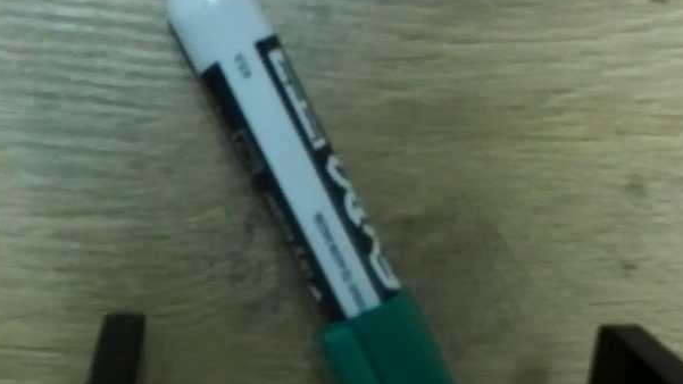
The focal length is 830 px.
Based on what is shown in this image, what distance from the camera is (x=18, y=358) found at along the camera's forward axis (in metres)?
0.176

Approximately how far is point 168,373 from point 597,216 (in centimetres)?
10.4

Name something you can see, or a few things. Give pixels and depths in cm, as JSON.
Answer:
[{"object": "marker", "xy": [333, 241], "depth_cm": 17.2}]

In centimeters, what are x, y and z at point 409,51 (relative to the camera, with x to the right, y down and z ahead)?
(1.4, -3.1, 19.5)

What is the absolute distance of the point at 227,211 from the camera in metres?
0.186

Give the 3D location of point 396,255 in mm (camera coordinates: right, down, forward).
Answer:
(12, 15, 194)

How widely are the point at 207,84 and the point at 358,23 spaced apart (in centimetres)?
4.1

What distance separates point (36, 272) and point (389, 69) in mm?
91

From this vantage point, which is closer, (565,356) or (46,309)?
(46,309)

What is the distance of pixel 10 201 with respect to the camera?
0.579 ft

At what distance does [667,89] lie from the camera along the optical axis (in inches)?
8.16

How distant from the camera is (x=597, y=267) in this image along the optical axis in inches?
8.03

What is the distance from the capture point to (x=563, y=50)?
0.664 feet

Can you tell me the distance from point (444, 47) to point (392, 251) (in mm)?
47

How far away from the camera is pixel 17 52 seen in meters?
0.177

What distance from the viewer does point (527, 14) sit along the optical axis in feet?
0.659
